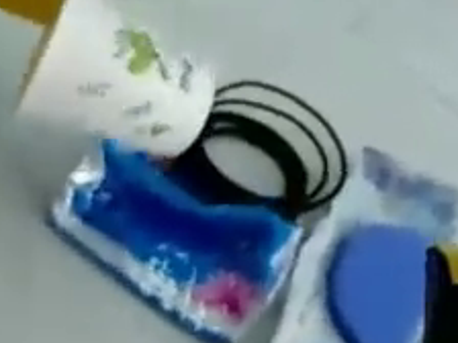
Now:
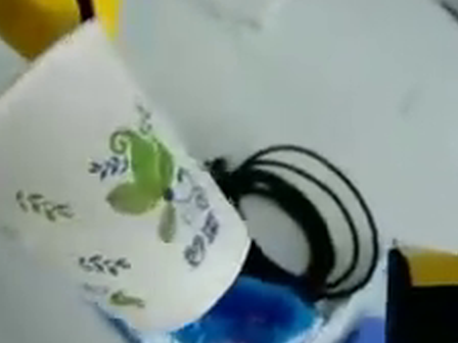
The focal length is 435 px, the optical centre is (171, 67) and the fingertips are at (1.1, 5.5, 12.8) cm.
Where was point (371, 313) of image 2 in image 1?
[354, 222]
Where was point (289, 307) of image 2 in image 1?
[267, 225]
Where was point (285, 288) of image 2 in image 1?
[260, 209]
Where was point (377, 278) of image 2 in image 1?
[351, 186]
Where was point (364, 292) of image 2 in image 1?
[342, 201]
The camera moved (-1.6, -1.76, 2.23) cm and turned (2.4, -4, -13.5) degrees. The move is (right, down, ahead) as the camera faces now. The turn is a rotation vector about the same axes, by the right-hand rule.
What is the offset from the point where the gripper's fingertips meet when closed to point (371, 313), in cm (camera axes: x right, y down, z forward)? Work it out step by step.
Match in image 1: (354, 222)
Lens distortion: too large to triangulate
Depth by eye ≈ 23.2 cm
Right of the camera ≈ 13.2 cm
Down from the camera ≈ 16.4 cm
Offset = (right, down, depth) - fingertips = (13.2, 16.4, 23.2) - (1.1, 5.5, 12.8) = (12.1, 10.9, 10.4) cm
Would closing now pinch that exact spot? no
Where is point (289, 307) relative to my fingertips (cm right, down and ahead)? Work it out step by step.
Match in image 1: (267, 225)
Lens distortion: too large to triangulate
Depth by eye ≈ 18.7 cm
Right of the camera ≈ 5.9 cm
Down from the camera ≈ 12.0 cm
Offset = (right, down, depth) - fingertips = (5.9, 12.0, 18.7) - (1.1, 5.5, 12.8) = (4.8, 6.5, 5.9) cm
Would closing now pinch that exact spot? no
